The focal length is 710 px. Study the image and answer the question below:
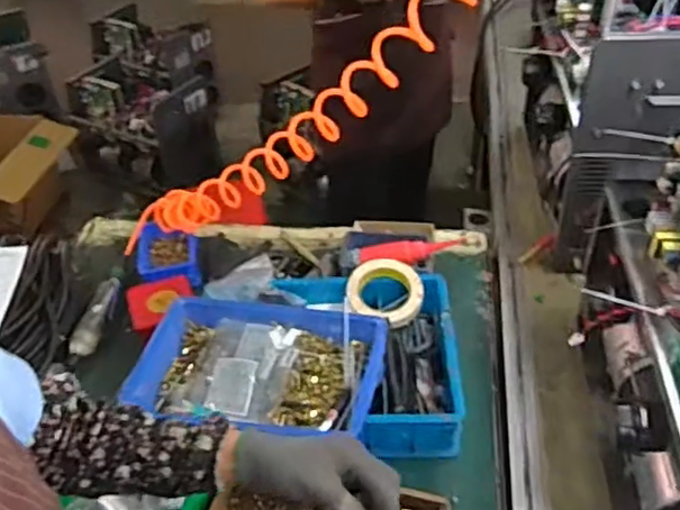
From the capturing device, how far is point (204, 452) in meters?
0.65

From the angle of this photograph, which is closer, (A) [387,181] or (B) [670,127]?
(B) [670,127]

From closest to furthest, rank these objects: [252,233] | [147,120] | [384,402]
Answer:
[384,402], [252,233], [147,120]

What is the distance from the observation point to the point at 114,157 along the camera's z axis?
2.74 m

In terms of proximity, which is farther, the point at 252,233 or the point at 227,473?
the point at 252,233

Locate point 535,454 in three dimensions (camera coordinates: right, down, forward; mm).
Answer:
(261, 267, 973)

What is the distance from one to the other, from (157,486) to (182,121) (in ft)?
6.73

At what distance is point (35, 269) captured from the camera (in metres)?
1.21

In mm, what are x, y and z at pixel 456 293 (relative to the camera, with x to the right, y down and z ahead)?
(190, 63, 1174)

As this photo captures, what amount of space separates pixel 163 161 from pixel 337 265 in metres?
1.60

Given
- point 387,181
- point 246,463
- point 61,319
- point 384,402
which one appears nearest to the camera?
point 246,463

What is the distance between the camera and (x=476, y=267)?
4.042ft

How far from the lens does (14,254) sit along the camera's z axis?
47.70 inches

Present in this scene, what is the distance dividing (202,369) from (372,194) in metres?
1.08

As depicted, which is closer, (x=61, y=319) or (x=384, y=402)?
(x=384, y=402)

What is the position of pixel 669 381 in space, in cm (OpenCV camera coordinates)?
(32.0, 12.3, 71.5)

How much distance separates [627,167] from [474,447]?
41.6 cm

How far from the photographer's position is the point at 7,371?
604mm

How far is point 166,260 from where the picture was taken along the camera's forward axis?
1301 mm

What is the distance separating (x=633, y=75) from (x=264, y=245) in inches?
26.59

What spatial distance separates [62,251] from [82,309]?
0.454 ft

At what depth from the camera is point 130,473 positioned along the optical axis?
677mm

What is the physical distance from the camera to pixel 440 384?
1.02 metres
